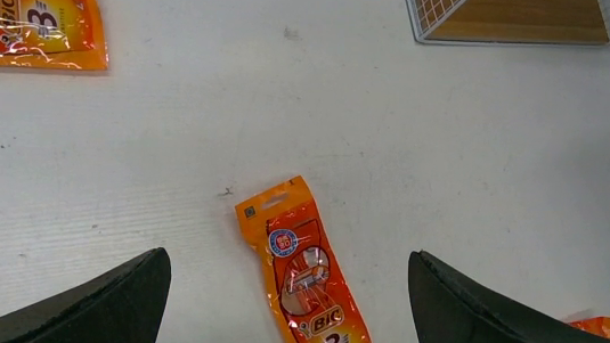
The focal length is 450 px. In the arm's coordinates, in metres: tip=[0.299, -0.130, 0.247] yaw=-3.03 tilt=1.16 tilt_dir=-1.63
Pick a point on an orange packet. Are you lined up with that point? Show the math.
Orange packet: pixel (314, 309)
Spot straight below the gripper: (203, 292)
Offset right in the picture ≈ 0.089 m
Offset up in the picture ≈ -0.012 m
Picture right, in the arm's axes = (cos(yaw), sin(yaw)) = (cos(-3.03), sin(-3.03)) = (-0.994, -0.111)
Picture up, in the arm's axes = (-sin(yaw), cos(yaw)) = (0.111, -0.994)
Move = offset right × picture right + offset up × picture up = 0.089 × (-0.994, -0.111) + (-0.012) × (0.111, -0.994) = (-0.090, 0.002) m
Goal = tip + move = (0.299, -0.130) + (-0.090, 0.002) = (0.209, -0.128) m
Length of the move = √((-0.090)² + 0.002²) = 0.090 m
Lined up (within 0.02 m)? 0.090 ≥ 0.02, so no
